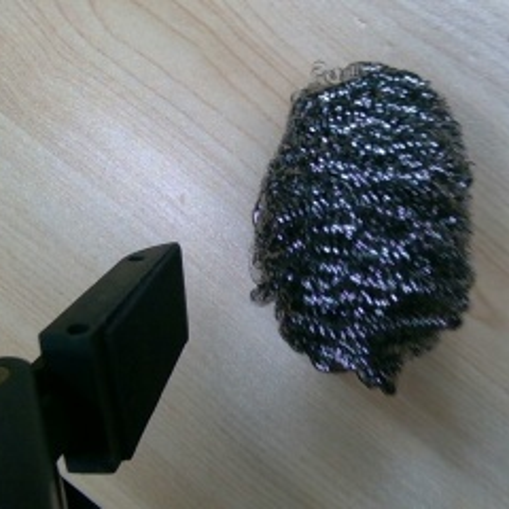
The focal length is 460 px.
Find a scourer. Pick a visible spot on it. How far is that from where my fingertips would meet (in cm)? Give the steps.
Where the fingertips would meet: at (351, 281), depth ~ 11.2 cm
Scourer: at (363, 270), depth ~ 8.7 cm
Ahead = object depth - fingertip depth = 8.7 - 11.2 = -2.5 cm
Right of the fingertips ~ 0.0 cm
Down from the fingertips ~ -0.3 cm
Total distance = sqrt(ahead**2 + right**2 + down**2) = sqrt((-2.5)**2 + 0.0**2 + (-0.3)**2) = 2.5 cm
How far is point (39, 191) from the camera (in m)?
0.15
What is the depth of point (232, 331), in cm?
14.4
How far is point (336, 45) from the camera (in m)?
0.13
